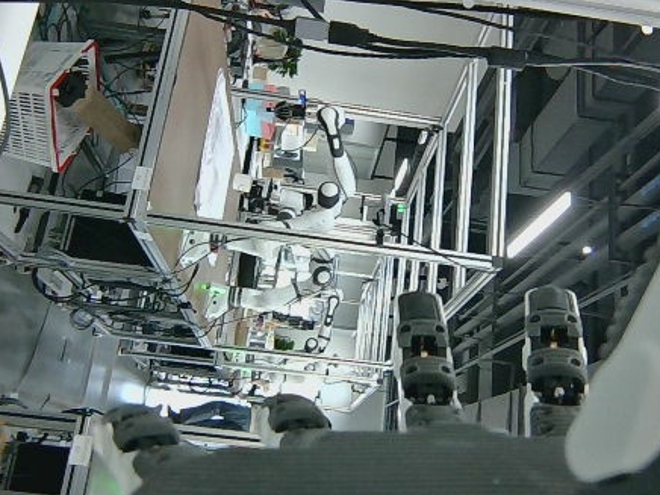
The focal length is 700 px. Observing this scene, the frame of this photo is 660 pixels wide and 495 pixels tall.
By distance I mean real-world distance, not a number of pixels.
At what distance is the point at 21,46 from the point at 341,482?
1.276 metres

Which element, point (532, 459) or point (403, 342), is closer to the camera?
point (532, 459)

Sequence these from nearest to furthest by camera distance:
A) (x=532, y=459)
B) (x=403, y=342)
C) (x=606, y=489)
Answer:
1. (x=606, y=489)
2. (x=532, y=459)
3. (x=403, y=342)

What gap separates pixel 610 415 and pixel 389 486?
1.49 inches

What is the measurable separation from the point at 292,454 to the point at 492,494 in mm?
36

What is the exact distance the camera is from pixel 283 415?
22.7cm

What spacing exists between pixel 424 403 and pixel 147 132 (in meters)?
2.122

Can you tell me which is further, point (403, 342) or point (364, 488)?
point (403, 342)

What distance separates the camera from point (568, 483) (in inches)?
4.62

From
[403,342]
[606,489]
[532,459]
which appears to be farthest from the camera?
[403,342]

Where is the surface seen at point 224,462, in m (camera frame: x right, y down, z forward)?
(-0.018, 0.038, 0.125)

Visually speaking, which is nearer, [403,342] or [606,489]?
[606,489]

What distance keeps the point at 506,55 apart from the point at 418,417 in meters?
0.374

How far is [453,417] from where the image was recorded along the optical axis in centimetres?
23.7

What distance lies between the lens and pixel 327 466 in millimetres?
123

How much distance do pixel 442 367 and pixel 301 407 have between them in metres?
0.050

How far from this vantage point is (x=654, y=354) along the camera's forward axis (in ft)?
0.340

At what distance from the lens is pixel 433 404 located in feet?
0.763

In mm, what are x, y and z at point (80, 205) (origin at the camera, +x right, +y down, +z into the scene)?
(-756, -129, 2170)

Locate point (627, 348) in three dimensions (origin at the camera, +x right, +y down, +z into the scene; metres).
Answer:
(0.047, 0.016, 0.109)

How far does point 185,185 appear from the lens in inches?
106.83

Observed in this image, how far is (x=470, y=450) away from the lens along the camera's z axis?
0.423ft

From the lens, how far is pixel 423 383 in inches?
9.17
